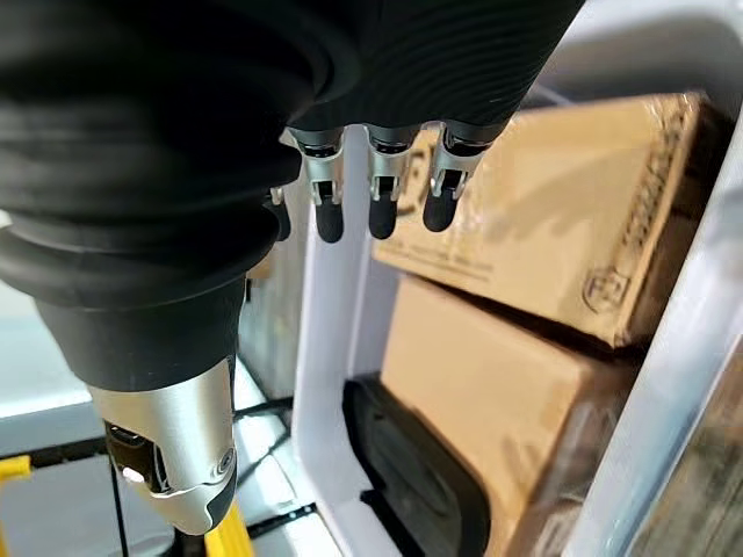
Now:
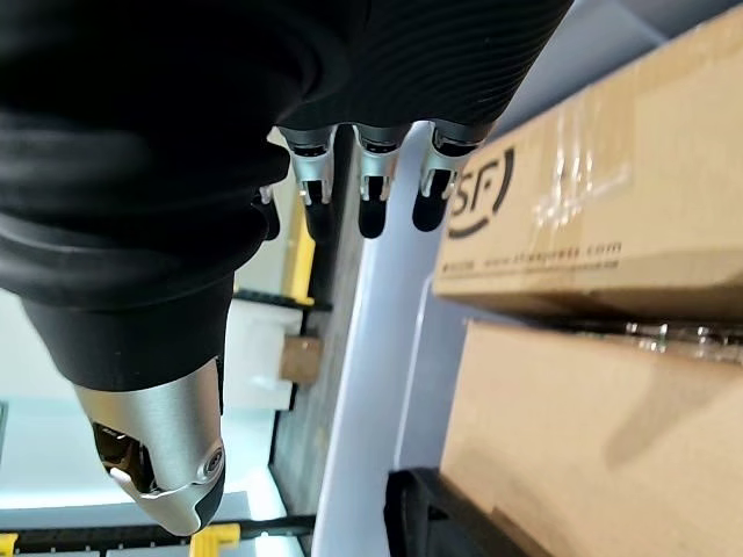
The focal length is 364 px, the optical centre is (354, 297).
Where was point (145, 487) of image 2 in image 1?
on the gripper
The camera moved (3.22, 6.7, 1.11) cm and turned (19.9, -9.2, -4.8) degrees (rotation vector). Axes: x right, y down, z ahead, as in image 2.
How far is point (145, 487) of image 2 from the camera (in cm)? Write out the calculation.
In image 1: it moves with the camera, so can't triangulate
Depth ~ 7.9 cm
